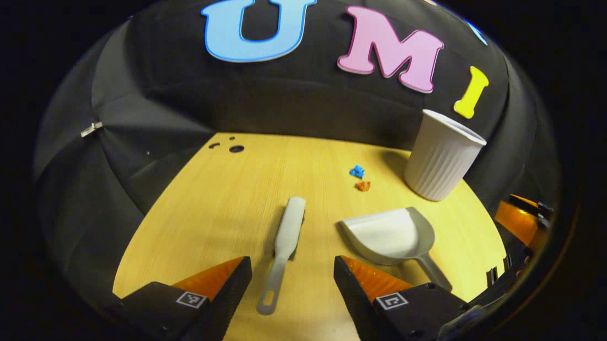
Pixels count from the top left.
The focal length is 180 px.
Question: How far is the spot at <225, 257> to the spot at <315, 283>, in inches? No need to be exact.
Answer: Measured in 3D, the distance from the spot at <225, 257> to the spot at <315, 283> is 7 inches.

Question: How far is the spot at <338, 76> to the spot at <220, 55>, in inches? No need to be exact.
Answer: Measured in 3D, the distance from the spot at <338, 76> to the spot at <220, 55> is 15 inches.

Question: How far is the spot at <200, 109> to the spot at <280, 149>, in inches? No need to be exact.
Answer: Measured in 3D, the distance from the spot at <200, 109> to the spot at <280, 149> is 14 inches.

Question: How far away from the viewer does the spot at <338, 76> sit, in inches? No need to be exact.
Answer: The spot at <338, 76> sits 19 inches from the camera.

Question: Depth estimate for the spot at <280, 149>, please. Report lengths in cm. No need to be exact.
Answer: In camera coordinates, the spot at <280, 149> has a depth of 59 centimetres.

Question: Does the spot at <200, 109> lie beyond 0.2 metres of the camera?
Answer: Yes

